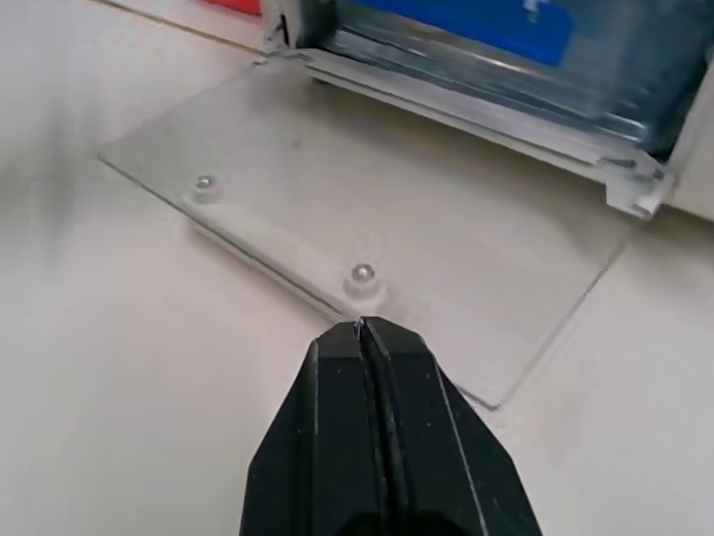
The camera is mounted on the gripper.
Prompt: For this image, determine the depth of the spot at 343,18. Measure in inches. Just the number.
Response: 13.3

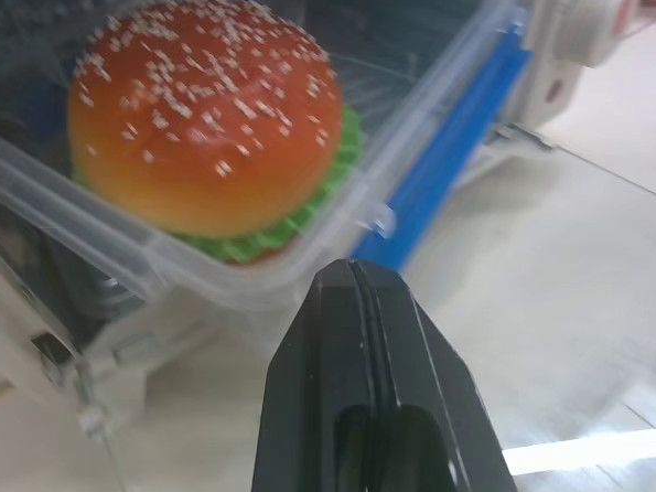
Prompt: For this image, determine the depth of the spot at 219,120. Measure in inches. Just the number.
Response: 5.2

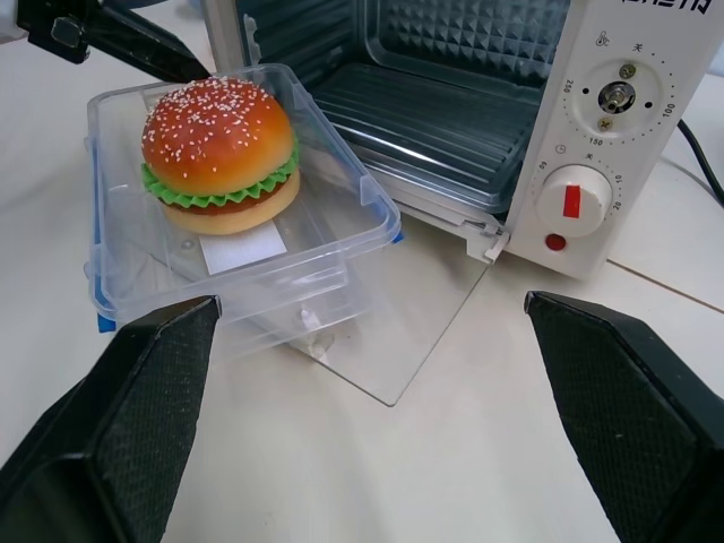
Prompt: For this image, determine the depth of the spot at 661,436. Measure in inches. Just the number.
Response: 2.4

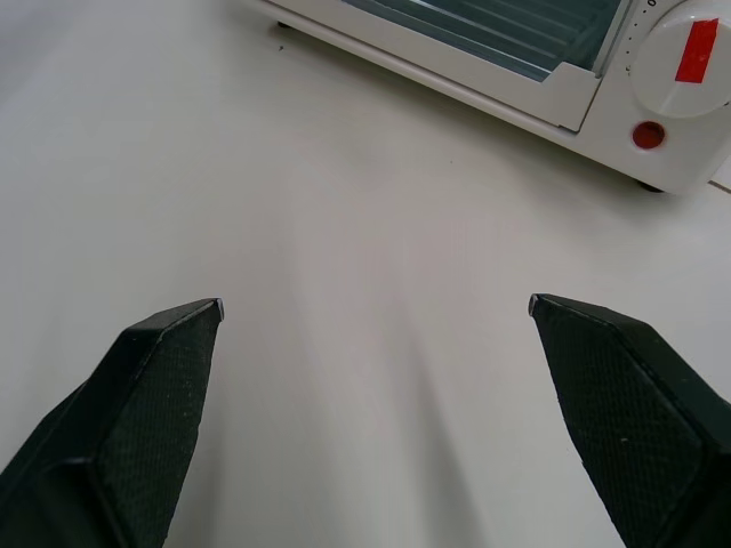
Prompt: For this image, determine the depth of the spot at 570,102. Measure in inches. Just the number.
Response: 8.4

